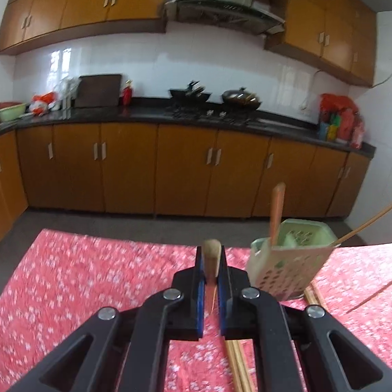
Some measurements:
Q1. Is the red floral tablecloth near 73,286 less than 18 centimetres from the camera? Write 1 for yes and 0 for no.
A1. 0

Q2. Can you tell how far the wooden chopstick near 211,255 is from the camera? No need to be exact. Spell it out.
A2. nine centimetres

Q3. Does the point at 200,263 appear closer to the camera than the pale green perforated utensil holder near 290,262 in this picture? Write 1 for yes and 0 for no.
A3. 1

